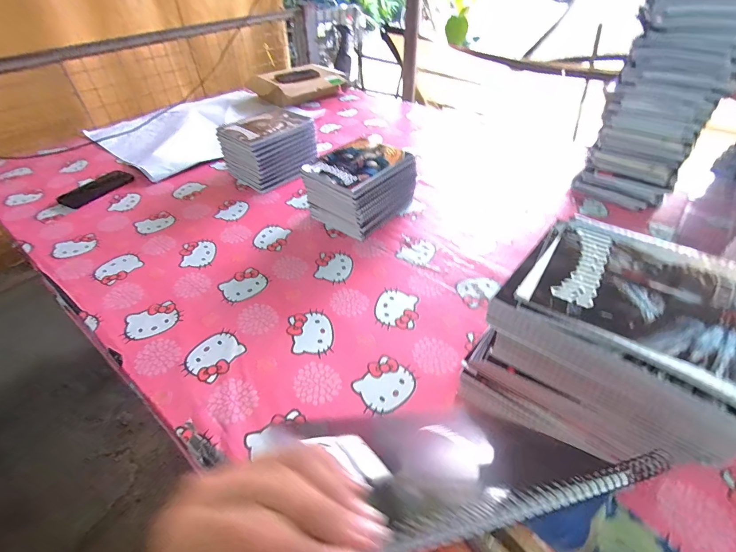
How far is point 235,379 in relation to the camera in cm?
50.2

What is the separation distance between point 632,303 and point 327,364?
374 mm

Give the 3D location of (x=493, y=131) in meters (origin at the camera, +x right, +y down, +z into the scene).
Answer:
(0.644, -0.739, 1.811)

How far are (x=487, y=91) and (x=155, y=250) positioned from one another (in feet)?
5.410

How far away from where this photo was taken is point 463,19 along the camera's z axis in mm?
1834

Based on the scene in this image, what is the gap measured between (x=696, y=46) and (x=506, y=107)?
114.9cm

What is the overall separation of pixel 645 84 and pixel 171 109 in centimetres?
138.2

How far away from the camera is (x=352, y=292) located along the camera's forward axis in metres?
0.628

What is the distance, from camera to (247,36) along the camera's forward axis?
1464 mm

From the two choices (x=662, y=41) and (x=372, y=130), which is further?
(x=372, y=130)

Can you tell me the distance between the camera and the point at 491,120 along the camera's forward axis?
177.9cm

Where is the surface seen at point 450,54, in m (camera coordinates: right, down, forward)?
(0.400, -1.077, 1.719)

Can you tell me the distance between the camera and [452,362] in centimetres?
51.8

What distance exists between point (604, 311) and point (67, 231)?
3.245ft

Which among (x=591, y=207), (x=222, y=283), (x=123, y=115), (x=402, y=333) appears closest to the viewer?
(x=402, y=333)

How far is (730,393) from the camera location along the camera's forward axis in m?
0.240

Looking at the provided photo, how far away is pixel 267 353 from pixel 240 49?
142.6cm

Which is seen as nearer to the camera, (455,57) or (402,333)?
(402,333)

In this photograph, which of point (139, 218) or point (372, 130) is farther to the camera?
point (372, 130)

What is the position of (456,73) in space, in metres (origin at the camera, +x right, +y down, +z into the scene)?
(0.439, -1.004, 1.753)

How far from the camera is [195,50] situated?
1407 mm

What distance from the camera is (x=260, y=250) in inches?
28.23

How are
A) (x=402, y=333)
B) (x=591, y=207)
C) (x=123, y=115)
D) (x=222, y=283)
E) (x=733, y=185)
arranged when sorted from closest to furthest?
(x=402, y=333) → (x=222, y=283) → (x=591, y=207) → (x=733, y=185) → (x=123, y=115)
